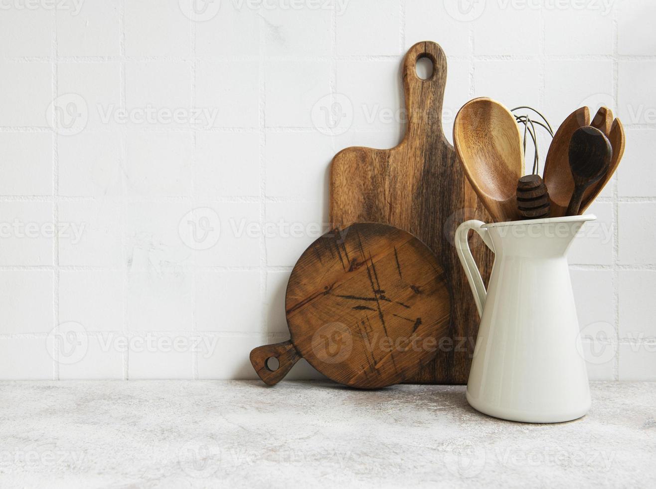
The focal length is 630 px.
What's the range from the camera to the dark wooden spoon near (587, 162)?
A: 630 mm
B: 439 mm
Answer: A
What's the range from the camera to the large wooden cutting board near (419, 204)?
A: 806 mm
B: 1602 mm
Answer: A
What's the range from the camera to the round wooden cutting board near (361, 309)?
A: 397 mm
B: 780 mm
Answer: B
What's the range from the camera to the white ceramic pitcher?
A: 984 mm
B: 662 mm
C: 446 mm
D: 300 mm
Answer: B
